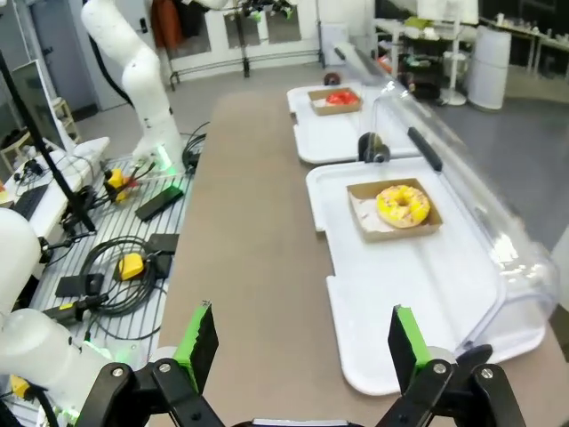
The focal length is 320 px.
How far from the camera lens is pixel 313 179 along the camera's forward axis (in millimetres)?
635

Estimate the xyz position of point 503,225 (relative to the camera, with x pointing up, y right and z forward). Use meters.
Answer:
(-0.005, 0.228, 0.283)

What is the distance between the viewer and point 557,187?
5.973ft

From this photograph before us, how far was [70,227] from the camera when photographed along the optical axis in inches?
34.22

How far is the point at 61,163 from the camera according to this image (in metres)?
1.02

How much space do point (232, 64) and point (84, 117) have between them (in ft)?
7.48

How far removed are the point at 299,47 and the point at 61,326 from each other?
4.60 m

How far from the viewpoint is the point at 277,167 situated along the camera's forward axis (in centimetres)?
72.6

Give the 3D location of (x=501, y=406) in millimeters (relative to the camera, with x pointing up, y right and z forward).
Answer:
(-53, 62, 66)

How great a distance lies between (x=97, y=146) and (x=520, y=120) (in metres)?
3.64

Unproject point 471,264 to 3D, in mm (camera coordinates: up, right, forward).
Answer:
(-71, 302, 459)

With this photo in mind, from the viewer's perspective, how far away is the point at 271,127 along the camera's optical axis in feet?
2.86

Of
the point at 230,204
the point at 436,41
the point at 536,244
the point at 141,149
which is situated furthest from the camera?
the point at 436,41

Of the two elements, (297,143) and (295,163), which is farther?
(297,143)

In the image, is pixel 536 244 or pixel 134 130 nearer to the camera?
pixel 536 244

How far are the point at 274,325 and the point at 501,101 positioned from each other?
368.4cm

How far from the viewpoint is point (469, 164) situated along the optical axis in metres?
0.36

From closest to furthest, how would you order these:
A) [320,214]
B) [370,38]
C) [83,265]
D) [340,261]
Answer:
[340,261] < [320,214] < [83,265] < [370,38]

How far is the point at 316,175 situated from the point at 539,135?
10.122 ft

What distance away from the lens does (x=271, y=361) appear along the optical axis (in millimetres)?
400

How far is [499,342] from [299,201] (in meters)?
0.44

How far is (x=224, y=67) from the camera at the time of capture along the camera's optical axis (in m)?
4.20

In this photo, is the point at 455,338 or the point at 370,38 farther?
the point at 370,38
